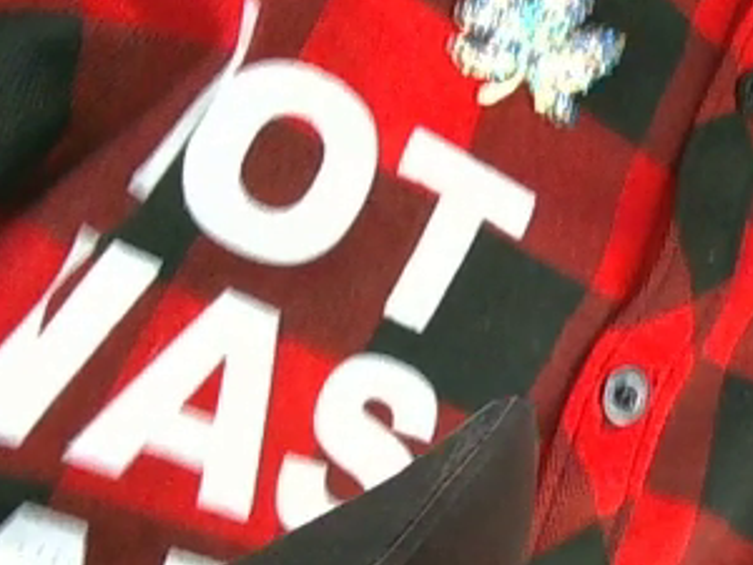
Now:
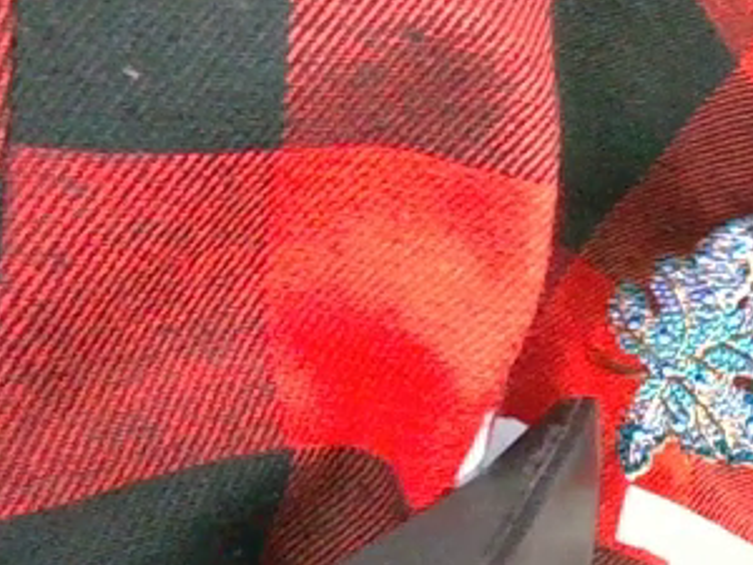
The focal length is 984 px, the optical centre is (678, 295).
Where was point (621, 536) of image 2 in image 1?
[400, 168]
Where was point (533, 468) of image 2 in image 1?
on the gripper
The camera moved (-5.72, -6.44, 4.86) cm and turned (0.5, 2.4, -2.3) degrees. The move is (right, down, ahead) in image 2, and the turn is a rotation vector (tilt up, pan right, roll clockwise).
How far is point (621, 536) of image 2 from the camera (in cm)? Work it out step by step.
Match in image 1: (400, 168)
Lens distortion: small
With the camera's turn undone = (400, 168) rotated by (-0.5, -2.4, 2.3) degrees = (361, 163)
Disparity in y = 163 − 536 = -373 px
Pixels from centre = 163 − 295 = -132 px
Depth = (focal length × move down − pixels from centre × move ahead) ÷ disparity = (984 × (-6.44) − (-132) × 4.86) ÷ (-373) = (-6336.96 − (-641.52)) ÷ (-373) = -5695.44 ÷ (-373) = 15.3 cm
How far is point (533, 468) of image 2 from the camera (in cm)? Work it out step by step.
Match in image 1: it moves with the camera, so can't triangulate
Depth ≈ 11.1 cm
